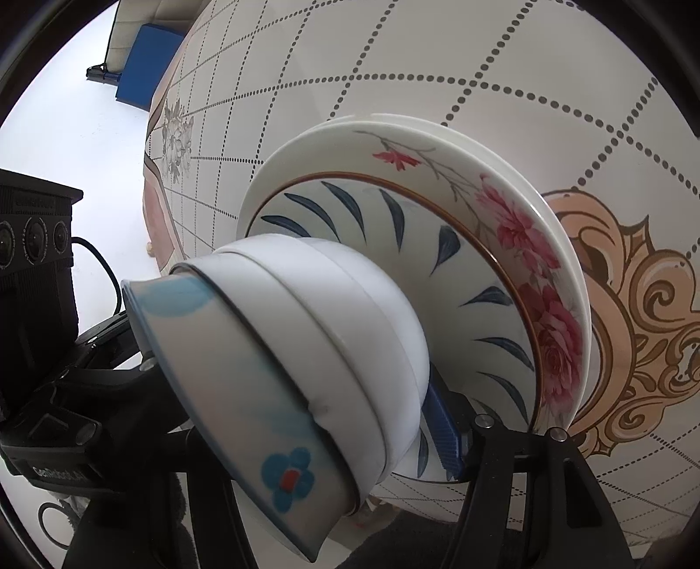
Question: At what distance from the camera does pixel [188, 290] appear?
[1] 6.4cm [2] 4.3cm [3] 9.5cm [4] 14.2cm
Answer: 1

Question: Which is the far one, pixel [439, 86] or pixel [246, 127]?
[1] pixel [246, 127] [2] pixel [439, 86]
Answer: 1

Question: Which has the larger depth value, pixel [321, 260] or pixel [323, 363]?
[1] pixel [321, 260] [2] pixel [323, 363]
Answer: 1

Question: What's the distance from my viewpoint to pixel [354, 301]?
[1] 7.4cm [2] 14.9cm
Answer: 1

